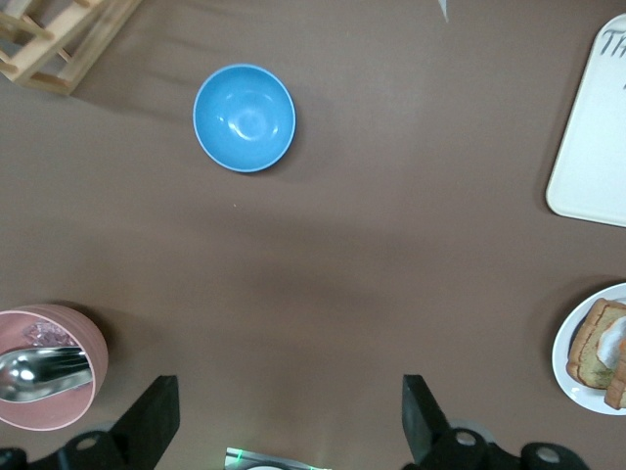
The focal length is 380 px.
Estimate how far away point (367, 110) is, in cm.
52.8
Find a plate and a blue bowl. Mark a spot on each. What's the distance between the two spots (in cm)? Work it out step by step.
Plate: at (588, 397), depth: about 58.4 cm
Blue bowl: at (245, 112), depth: about 52.2 cm
Offset across the image: about 67.0 cm
Depth offset = 58.4 - 52.2 = 6.2 cm
Distance = sqrt(offset across the image^2 + depth offset^2) = sqrt(67.0^2 + 6.2^2) = 67.3 cm
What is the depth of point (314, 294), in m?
0.594
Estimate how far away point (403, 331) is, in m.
0.601
